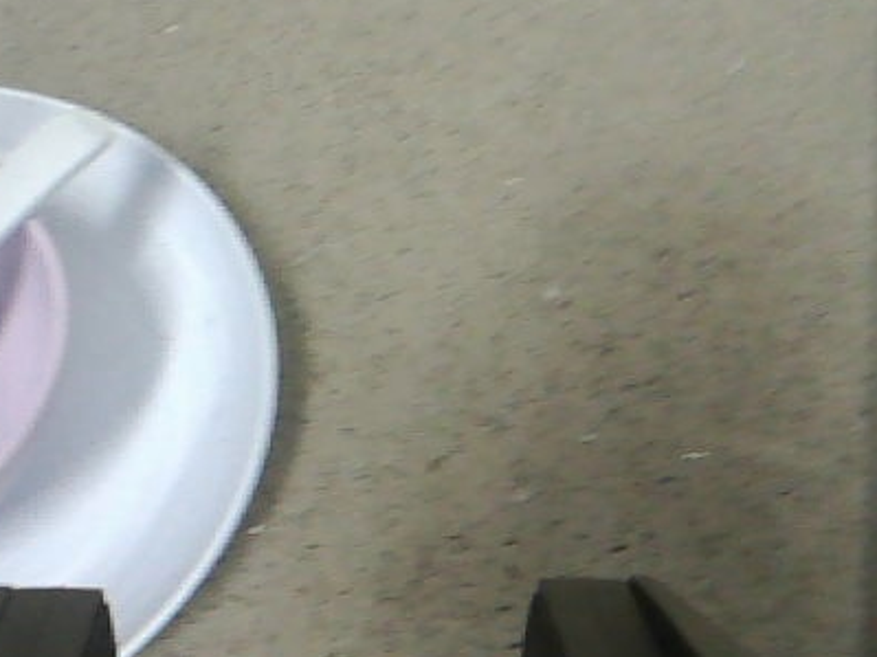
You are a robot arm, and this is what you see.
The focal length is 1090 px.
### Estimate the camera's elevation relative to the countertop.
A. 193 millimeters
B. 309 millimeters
B

